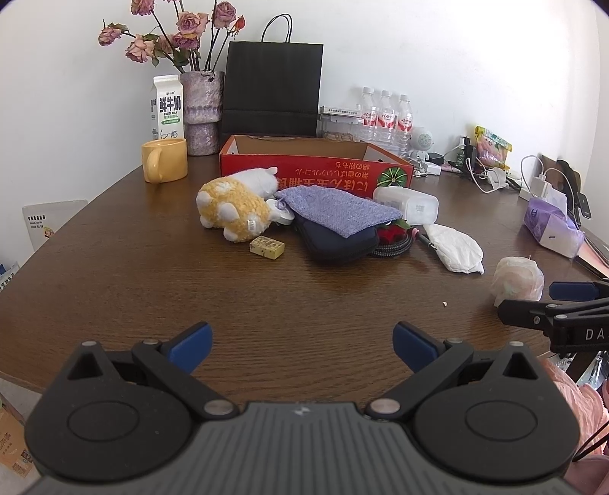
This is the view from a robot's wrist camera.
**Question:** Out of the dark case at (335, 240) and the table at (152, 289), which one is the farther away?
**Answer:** the dark case

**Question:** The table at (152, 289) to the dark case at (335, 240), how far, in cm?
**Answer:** about 18.1 centimeters

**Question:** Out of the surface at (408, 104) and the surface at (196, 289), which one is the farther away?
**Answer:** the surface at (408, 104)

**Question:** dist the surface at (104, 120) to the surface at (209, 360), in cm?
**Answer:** about 93.5 centimeters

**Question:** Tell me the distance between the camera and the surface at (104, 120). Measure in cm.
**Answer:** about 69.1 centimeters

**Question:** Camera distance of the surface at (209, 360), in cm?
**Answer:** about 17.8 centimeters

